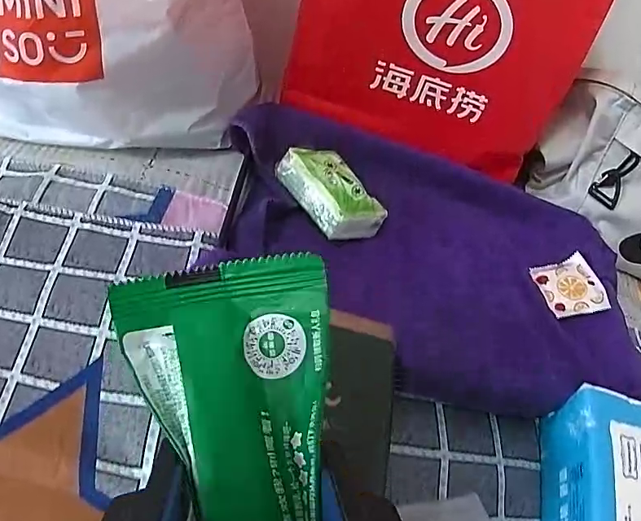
Please report the distance between the lens and point (x=130, y=171). Measure in centimeters. Digits only. Answer: 35.6
Tell me if point (x=274, y=307) is farther away than point (x=531, y=315). Reply YES or NO. Answer: NO
What distance is there between point (x=408, y=37) and point (x=255, y=409) in centimeters? Digits only. Answer: 33.7
Is the separation between point (x=42, y=127) and the camera under 10 centimetres? Reply YES or NO. Answer: NO
For this image, determine the depth of point (x=408, y=37). Measure in centimeters. Digits only. Answer: 35.3
